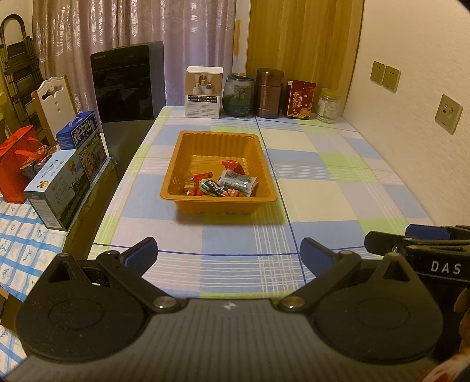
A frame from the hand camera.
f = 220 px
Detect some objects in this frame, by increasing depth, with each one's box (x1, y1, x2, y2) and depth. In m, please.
snack packet: [227, 189, 240, 197], 0.449 m
snack packet: [199, 178, 230, 197], 0.460 m
snack packet: [183, 181, 196, 196], 0.461 m
snack packet: [218, 170, 257, 197], 0.466 m
red snack bag: [191, 172, 213, 196], 0.489 m
red snack bag: [221, 160, 245, 175], 0.511 m
orange plastic basket: [160, 131, 277, 214], 0.599 m
blue milk carton box: [24, 150, 90, 230], 0.609 m
white product box: [185, 66, 223, 118], 0.733 m
brown metal canister: [254, 68, 284, 118], 0.772 m
blue milk carton box: [56, 111, 106, 182], 0.784 m
green glass jar: [222, 73, 254, 117], 0.791 m
clear jar: [316, 88, 340, 123], 0.831 m
white chair: [31, 75, 77, 145], 0.988 m

